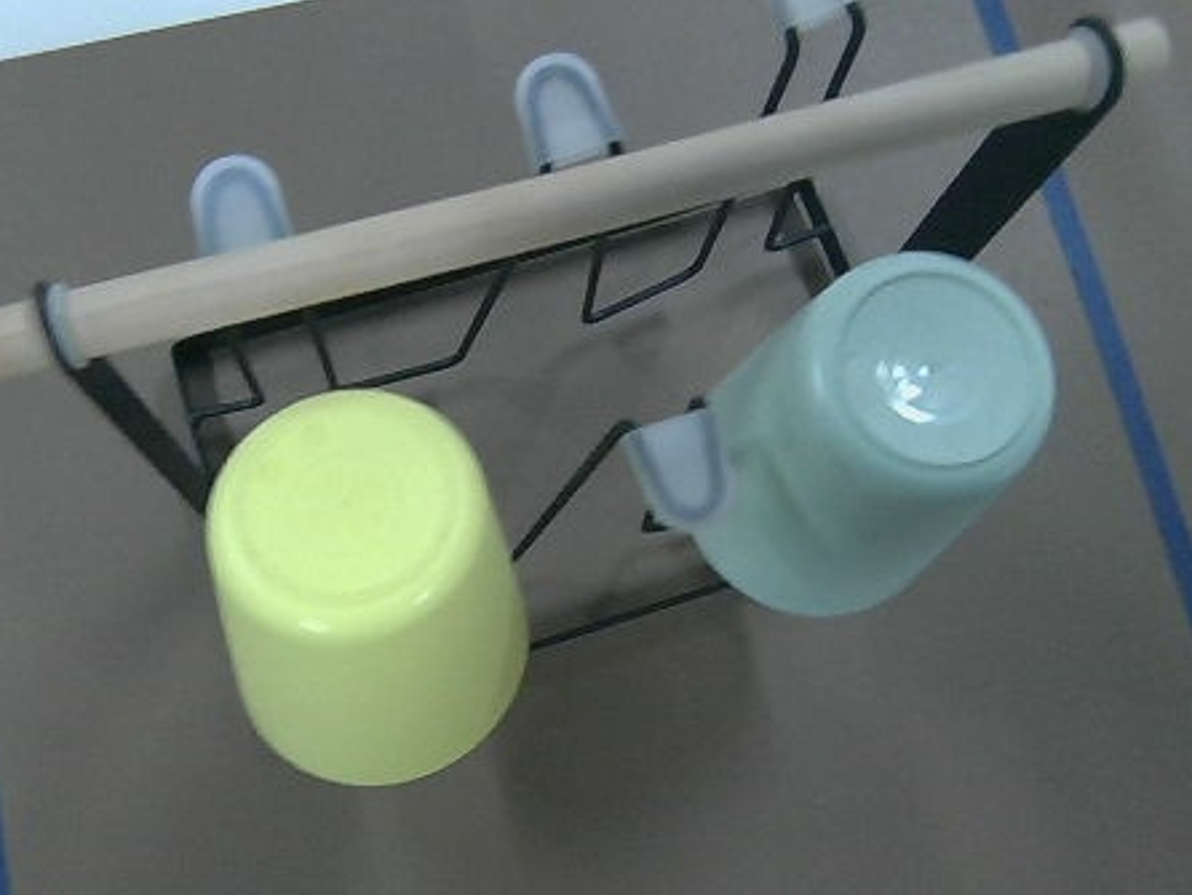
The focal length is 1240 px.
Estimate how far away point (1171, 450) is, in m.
0.433
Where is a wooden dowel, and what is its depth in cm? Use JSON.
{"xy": [567, 191], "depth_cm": 24.5}
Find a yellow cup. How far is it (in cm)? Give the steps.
Pixel: (367, 594)
Opposite edges: (223, 630), (505, 547)
Apparent span = √((505 - 223)² + (630 - 547)²) = 294 px
Actual span ≈ 6.3 cm
Depth = focal length · actual span / apparent span = 1240 · 6.3 / 294 = 26.6 cm
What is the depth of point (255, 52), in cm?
45.3
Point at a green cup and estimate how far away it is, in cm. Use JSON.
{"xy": [875, 471], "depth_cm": 25.9}
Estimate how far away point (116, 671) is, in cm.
40.5
